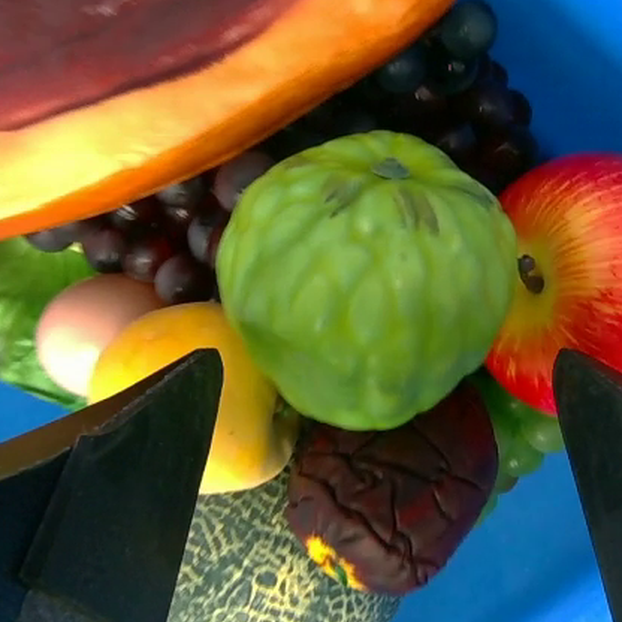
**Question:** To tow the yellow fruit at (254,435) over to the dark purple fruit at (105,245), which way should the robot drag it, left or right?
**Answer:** left

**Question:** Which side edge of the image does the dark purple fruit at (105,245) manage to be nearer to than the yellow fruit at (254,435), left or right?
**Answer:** left

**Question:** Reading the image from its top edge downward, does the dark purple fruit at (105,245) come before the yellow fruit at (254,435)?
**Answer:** yes

